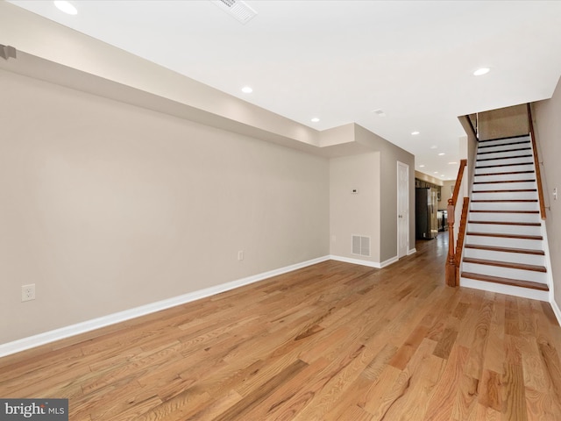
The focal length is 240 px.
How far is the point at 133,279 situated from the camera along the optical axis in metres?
2.63

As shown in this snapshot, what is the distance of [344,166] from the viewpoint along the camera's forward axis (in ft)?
16.8

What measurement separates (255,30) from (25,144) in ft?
6.98

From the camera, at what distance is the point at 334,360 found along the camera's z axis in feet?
6.20

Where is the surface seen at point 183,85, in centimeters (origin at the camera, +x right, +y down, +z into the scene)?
(-103, -133, 258)

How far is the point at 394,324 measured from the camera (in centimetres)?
247

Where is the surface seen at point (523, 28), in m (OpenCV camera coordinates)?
(1.86, -1.39, 1.86)

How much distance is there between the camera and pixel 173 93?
98.7 inches

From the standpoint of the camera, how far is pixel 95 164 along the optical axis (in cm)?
238

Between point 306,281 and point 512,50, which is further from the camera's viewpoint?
point 306,281

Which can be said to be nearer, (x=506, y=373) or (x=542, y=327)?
(x=506, y=373)

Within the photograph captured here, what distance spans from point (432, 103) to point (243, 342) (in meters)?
3.60

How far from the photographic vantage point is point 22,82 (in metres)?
2.03

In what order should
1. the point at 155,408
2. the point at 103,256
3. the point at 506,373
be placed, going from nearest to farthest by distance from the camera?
the point at 155,408 < the point at 506,373 < the point at 103,256

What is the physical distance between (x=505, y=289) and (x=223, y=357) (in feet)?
12.3

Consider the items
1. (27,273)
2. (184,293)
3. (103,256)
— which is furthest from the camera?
(184,293)

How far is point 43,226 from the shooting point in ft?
6.99

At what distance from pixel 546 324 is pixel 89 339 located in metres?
4.39

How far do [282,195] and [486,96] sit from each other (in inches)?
118

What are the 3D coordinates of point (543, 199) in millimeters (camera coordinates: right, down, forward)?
(3583, -149, 3303)

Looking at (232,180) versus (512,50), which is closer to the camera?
(512,50)

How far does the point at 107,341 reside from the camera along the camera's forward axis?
2.17 metres

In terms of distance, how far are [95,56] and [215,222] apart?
2057mm
